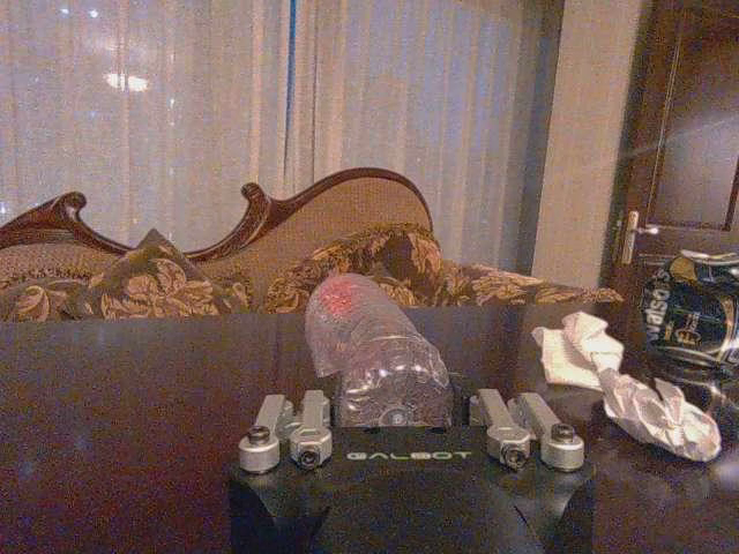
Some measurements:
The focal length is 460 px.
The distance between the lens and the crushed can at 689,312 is 0.43 metres.
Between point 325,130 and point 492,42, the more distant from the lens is point 492,42.
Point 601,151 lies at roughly 2.21 metres from the camera.
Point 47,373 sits 0.30 metres from the camera.
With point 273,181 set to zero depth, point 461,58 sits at 0.41 metres.
